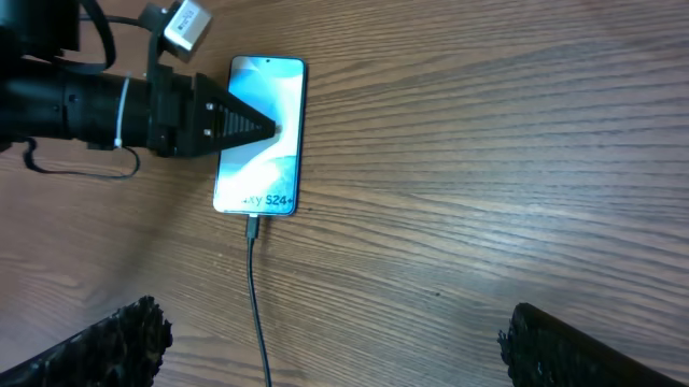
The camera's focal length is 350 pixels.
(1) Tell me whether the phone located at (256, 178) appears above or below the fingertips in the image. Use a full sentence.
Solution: In the image, the phone located at (256, 178) is above the fingertips.
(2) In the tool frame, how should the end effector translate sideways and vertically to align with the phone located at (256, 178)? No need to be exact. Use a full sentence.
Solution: To line the gripper up with the phone located at (256, 178) in its own frame, it should move 8 centimeters left and 6 centimeters down.
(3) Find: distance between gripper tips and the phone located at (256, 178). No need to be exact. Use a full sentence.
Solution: The distance separating the phone located at (256, 178) from the fingertips is 26 centimeters.
